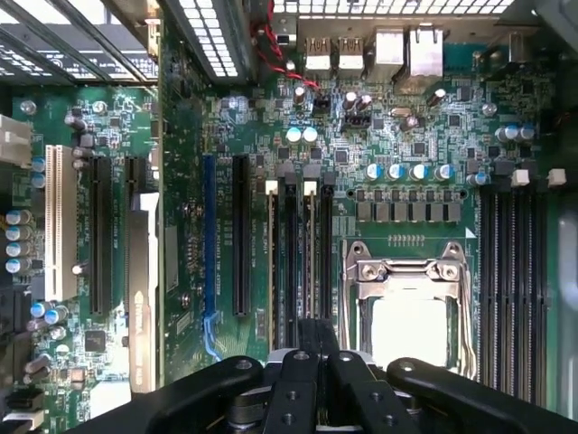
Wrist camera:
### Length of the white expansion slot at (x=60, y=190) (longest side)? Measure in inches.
3.3 in

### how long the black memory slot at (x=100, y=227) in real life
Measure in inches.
3.5 in

